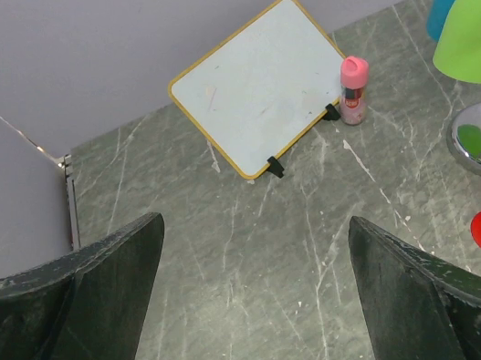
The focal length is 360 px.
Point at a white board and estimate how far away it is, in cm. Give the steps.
Position in the image: (260, 90)
Endpoints: (226, 41), (305, 131)
Size in the image = sqrt((305 - 226)^2 + (131 - 41)^2) = 120 px
True size: about 20.7 cm
Depth = focal length * true size / size in the image = 360 * 20.7 / 120 = 62.1 cm
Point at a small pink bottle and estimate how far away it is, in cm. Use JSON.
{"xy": [355, 67], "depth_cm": 53.7}
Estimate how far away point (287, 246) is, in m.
0.551
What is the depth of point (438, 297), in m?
0.076
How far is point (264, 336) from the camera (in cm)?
49.1
